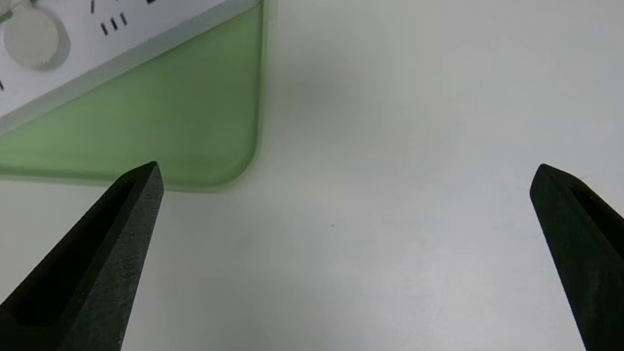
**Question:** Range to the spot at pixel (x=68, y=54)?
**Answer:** 27.9 centimeters.

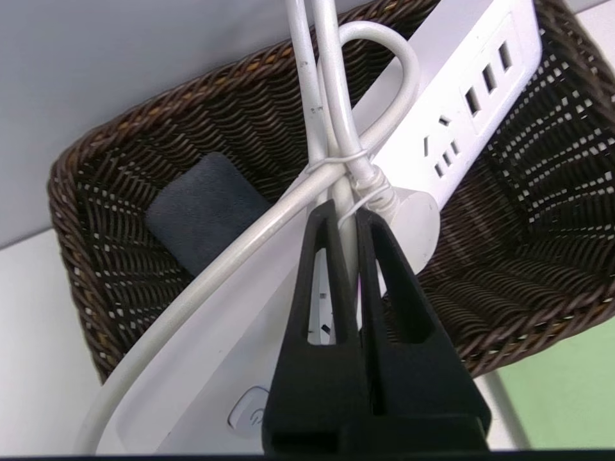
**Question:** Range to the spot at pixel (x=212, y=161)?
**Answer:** 25.9 centimeters.

